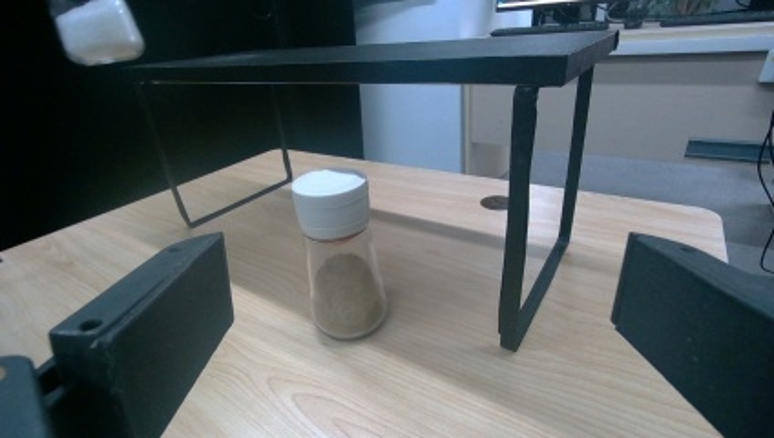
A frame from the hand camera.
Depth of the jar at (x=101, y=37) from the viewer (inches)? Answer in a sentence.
Seen from the camera, the jar at (x=101, y=37) lies at a depth of 16.4 inches.
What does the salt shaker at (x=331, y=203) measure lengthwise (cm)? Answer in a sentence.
The object referred to as the salt shaker at (x=331, y=203) is roughly 16.7 centimetres long.
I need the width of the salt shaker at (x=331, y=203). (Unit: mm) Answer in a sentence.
A grasp on the salt shaker at (x=331, y=203) requires a jaw opening of about 60 millimetres.
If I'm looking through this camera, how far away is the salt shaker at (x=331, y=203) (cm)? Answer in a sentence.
The camera is separated from the salt shaker at (x=331, y=203) by 32.3 centimetres.
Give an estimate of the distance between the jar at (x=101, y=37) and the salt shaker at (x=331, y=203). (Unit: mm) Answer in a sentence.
The salt shaker at (x=331, y=203) lies at a distance from the jar at (x=101, y=37) of about 326 millimetres.
